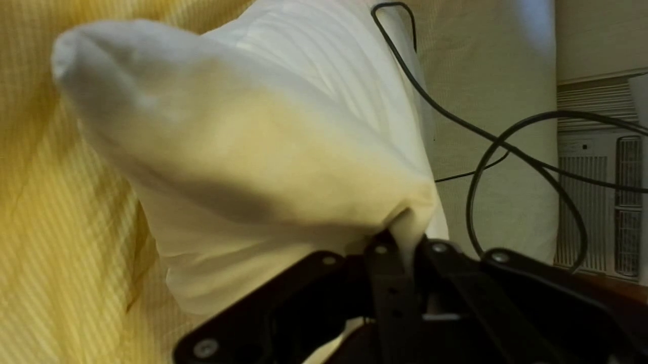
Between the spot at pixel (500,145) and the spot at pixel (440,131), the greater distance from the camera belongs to the spot at pixel (500,145).
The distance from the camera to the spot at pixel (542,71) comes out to 113.8 centimeters.
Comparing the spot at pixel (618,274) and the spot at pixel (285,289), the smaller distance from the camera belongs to the spot at pixel (285,289).
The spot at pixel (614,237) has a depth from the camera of 113.1 centimeters.
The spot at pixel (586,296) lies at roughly 10.0 centimeters from the camera.
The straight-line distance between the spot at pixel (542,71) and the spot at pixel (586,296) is 125.3 centimeters.
